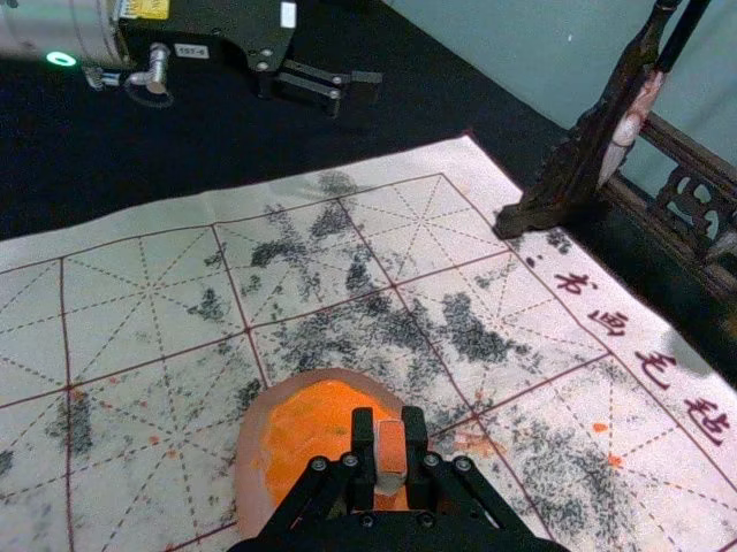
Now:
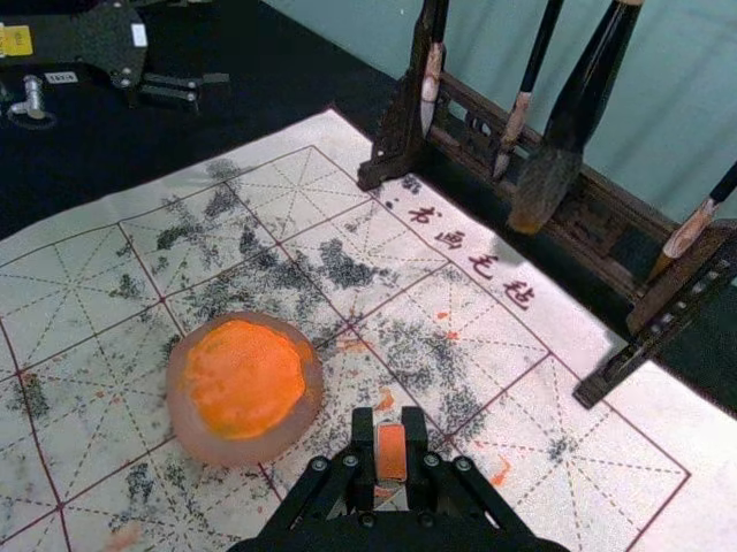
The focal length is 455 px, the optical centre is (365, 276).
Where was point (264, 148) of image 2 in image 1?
[386, 168]
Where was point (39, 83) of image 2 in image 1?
[167, 53]
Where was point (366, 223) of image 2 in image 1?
[501, 280]
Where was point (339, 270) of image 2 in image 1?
[465, 335]
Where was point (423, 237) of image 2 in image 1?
[573, 312]
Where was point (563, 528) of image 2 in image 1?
out of view
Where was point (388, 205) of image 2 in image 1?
[529, 262]
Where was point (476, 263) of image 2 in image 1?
[645, 363]
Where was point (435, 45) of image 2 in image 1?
[658, 75]
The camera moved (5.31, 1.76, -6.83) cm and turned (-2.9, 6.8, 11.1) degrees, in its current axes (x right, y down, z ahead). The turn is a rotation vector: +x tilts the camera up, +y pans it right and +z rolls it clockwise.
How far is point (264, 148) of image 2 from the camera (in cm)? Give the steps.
Same point in image 1: (386, 168)
Lens distortion: small
With the camera's turn undone = (386, 168) rotated by (2.9, -6.8, -11.1) degrees = (308, 146)
Parallax in x = 308 - 264 = 44 px
Pixels from centre = 308 - 365 = -57 px
Depth = (focal length * move right - pixels from centre * move ahead) / parallax = (455 * 5.31 - (-57) * (-6.83)) / 44 = (2416.05 - 389.31) / 44 = 2026.74 / 44 = 46.1 cm
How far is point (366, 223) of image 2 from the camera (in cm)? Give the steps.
Same point in image 1: (501, 280)
Lens distortion: small
With the camera's turn undone = (501, 280) rotated by (2.9, -6.8, -11.1) degrees = (441, 237)
Parallax in x = 441 - 366 = 75 px
Pixels from centre = 441 - 365 = 76 px
Depth = (focal length * move right - pixels from centre * move ahead) / parallax = (455 * 5.31 - 76 * (-6.83)) / 75 = (2416.05 - (-519.08)) / 75 = 2935.13 / 75 = 39.1 cm
